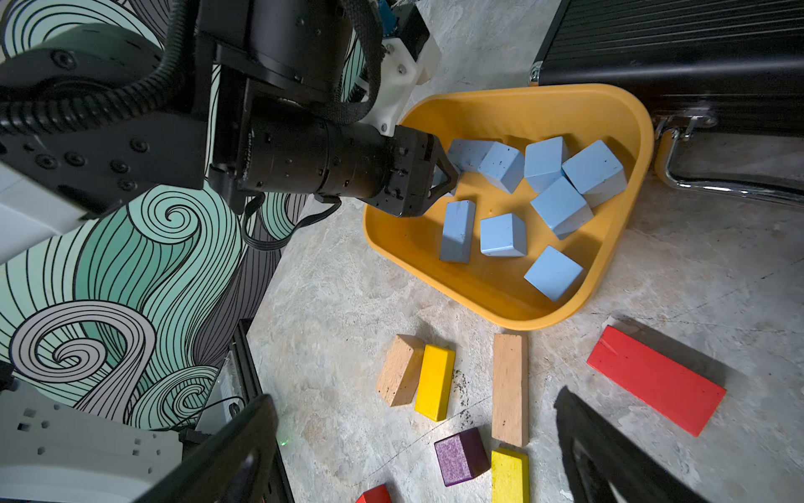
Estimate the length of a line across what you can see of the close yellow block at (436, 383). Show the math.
Actual span ≈ 3.0 cm
Edge pixels: (419, 380), (450, 386)
Span in the image = √((450 - 419)² + (386 - 380)²) = 32 px
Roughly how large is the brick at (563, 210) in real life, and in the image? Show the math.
Actual span ≈ 3.8 cm
Edge pixels: (546, 189), (579, 228)
Span in the image = √((579 - 546)² + (228 - 189)²) = 51 px
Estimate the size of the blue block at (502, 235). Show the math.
Actual span ≈ 3.8 cm
Edge pixels: (480, 235), (526, 235)
Span in the image = 526 - 480 = 46 px
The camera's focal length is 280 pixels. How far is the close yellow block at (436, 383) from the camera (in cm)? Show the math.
Distance from the camera = focal length · actual span / span in the image = 280 · 3.0 / 32 = 26.2 cm
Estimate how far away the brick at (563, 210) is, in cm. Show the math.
Distance from the camera = focal length · actual span / span in the image = 280 · 3.8 / 51 = 20.9 cm
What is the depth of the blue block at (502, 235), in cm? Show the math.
Distance from the camera = focal length · actual span / span in the image = 280 · 3.8 / 46 = 23.1 cm
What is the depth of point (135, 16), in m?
0.415
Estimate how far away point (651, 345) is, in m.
0.186
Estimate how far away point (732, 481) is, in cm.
15.2
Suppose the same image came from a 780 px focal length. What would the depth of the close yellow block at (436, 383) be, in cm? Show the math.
Distance from the camera = focal length · actual span / span in the image = 780 · 3.0 / 32 = 73.1 cm
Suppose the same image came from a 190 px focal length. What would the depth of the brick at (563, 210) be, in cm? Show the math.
Distance from the camera = focal length · actual span / span in the image = 190 · 3.8 / 51 = 14.2 cm
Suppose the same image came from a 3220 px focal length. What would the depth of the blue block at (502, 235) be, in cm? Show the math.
Distance from the camera = focal length · actual span / span in the image = 3220 · 3.8 / 46 = 266.0 cm
